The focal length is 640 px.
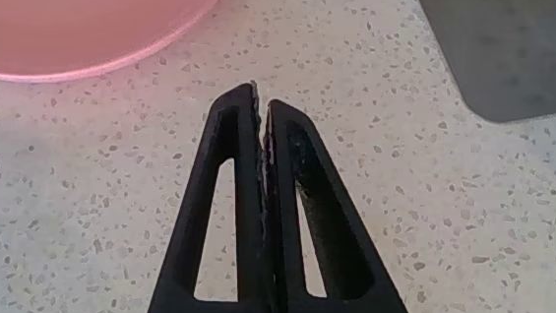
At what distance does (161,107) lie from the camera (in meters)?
0.288

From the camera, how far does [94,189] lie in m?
0.270

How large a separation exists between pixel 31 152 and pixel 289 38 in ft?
0.434

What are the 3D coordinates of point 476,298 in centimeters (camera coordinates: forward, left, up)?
(26.2, -7.6, -5.5)

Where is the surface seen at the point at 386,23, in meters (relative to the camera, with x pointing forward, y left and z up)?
(0.320, -0.052, 0.065)

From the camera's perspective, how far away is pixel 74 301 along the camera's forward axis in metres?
0.249

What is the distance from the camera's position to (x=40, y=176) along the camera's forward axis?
27.1 centimetres

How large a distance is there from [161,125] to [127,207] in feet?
0.134

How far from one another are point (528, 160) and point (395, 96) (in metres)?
0.062

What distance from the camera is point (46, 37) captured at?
299 millimetres

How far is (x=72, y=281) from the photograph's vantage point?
0.252 meters

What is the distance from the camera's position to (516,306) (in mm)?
262

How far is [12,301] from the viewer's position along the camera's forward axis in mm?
247

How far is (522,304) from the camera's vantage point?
0.861 ft

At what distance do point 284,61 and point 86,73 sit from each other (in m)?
0.093

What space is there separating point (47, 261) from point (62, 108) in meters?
0.072

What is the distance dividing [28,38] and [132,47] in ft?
0.178

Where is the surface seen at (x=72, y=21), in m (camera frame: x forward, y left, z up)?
(0.309, 0.103, 0.068)
